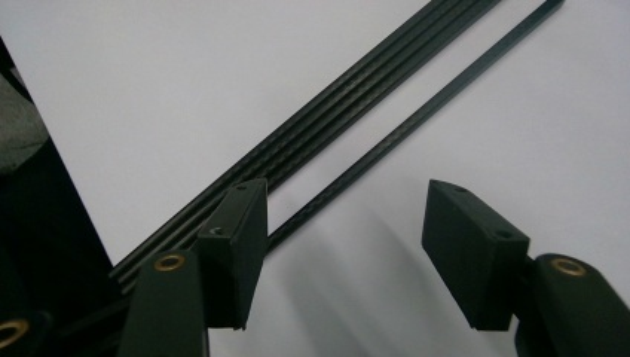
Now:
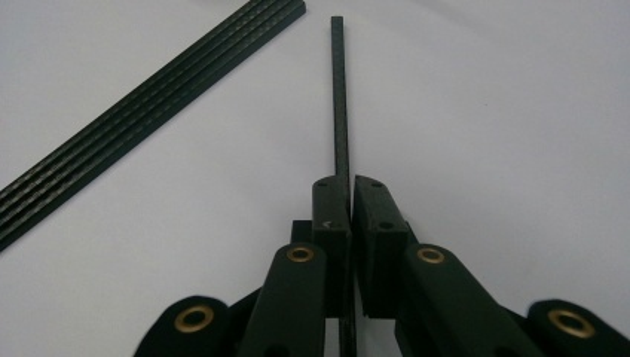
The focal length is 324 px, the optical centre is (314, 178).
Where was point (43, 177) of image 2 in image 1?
[303, 125]
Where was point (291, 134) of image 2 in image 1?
[532, 101]
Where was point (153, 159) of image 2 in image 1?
[398, 116]
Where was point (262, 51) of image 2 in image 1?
[478, 24]
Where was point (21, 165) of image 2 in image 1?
[271, 115]
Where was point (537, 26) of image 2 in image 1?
out of view
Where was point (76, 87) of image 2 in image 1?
[301, 49]
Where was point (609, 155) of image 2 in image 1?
out of view
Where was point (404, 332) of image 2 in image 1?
on the gripper
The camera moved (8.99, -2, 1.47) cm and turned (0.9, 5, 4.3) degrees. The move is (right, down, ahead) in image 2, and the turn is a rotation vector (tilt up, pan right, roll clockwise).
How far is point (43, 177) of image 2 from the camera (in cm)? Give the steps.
In image 1: (303, 125)
Lens distortion: small
With the camera's turn undone = (303, 125) rotated by (-0.9, -5, -4.3) degrees = (271, 132)
Shift in x = 271 - 43 = 228 px
Pixels from centre = 271 - 314 = -43 px
Depth = (focal length * move right - pixels from centre * move ahead) / shift = (324 * 8.99 - (-43) * 1.47) / 228 = (2912.76 - (-63.21)) / 228 = 2975.97 / 228 = 13.1 cm
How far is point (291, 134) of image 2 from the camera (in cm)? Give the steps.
In image 1: (532, 101)
Lens distortion: small
With the camera's turn undone = (532, 101) rotated by (-0.9, -5, -4.3) degrees = (487, 96)
Shift in x = 487 - 291 = 196 px
Pixels from centre = 487 - 314 = 173 px
Depth = (focal length * move right - pixels from centre * move ahead) / shift = (324 * 8.99 - 173 * 1.47) / 196 = (2912.76 - 254.31) / 196 = 2658.45 / 196 = 13.6 cm
